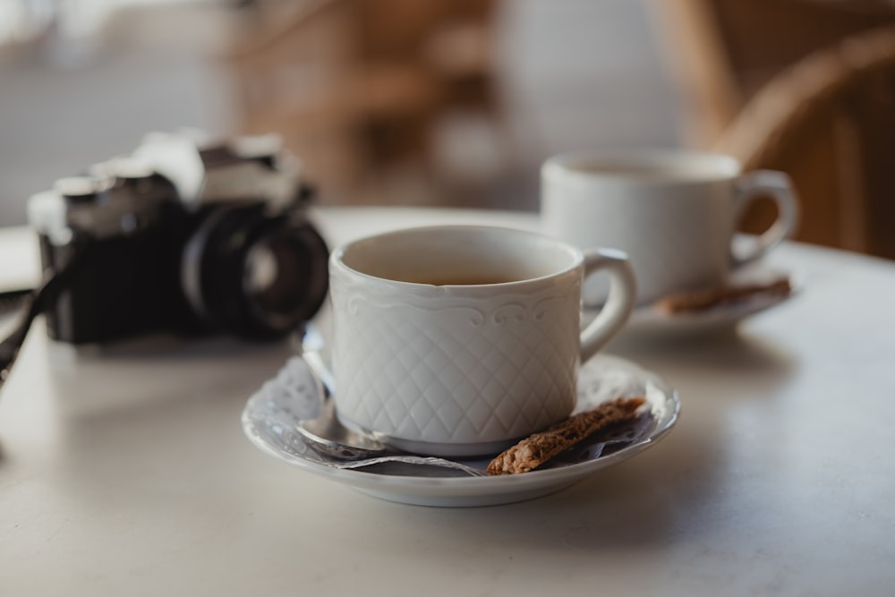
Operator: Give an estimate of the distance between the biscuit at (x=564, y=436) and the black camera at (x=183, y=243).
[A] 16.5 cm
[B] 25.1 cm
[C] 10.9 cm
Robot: B
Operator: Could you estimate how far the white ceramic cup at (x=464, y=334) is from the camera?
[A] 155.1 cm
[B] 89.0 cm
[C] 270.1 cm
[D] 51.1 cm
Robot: D
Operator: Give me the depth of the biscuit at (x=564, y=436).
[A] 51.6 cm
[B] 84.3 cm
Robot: A
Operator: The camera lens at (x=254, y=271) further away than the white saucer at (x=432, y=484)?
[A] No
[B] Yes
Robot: B
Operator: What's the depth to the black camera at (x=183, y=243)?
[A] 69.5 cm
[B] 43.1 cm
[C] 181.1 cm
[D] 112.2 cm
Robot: A
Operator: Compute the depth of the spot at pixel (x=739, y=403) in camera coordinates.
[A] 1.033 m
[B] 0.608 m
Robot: B
